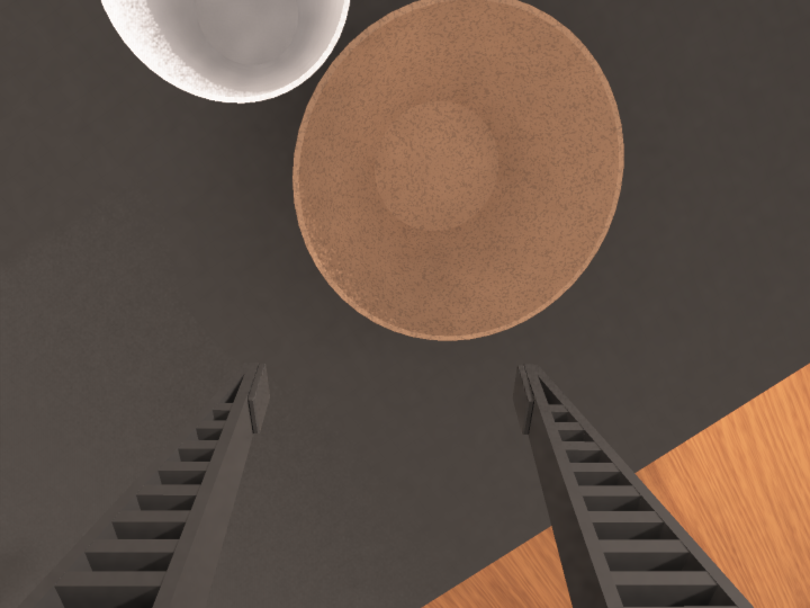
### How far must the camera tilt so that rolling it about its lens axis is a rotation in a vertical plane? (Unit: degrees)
66

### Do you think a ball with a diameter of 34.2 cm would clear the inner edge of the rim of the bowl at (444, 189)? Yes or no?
no

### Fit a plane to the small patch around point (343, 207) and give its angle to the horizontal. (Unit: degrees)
51

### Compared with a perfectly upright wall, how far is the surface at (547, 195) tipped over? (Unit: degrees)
39

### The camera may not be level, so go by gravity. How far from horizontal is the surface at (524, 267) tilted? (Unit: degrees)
53

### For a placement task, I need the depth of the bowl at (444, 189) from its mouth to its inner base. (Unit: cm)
5.7

